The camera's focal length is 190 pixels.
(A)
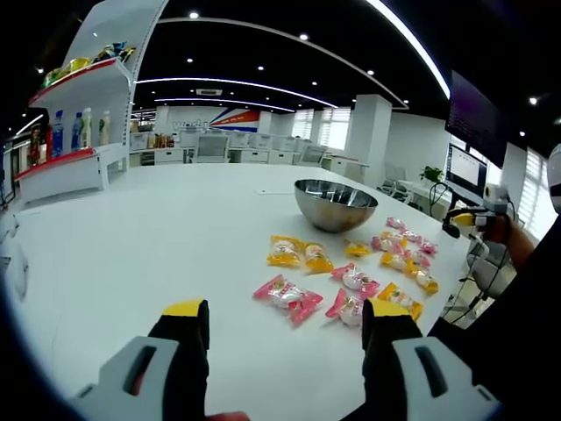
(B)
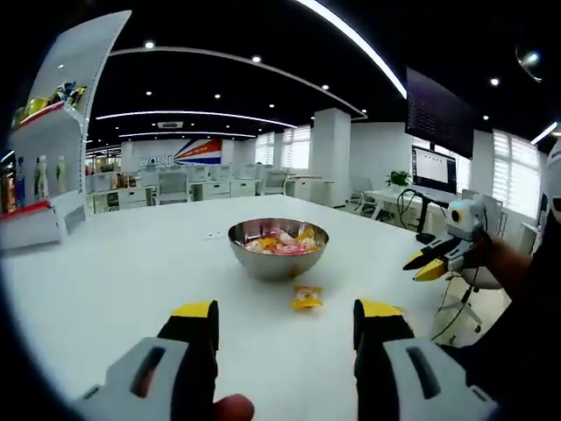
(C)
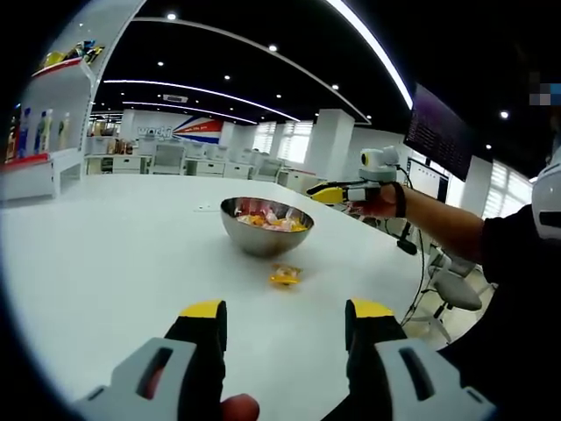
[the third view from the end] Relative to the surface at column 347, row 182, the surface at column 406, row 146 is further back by 3.0 m.
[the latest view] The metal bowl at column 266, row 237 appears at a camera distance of 0.3 m.
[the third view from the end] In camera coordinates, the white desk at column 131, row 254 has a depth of 0.2 m.
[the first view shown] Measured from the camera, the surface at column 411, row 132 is 3.8 m away.
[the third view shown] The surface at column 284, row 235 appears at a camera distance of 0.3 m.
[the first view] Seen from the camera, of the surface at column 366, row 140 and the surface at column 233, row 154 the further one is the surface at column 366, row 140.
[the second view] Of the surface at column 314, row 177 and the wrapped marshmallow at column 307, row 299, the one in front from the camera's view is the wrapped marshmallow at column 307, row 299.
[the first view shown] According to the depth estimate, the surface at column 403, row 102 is 3.3 m from the camera.
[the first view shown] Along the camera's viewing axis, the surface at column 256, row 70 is 3.6 m out.
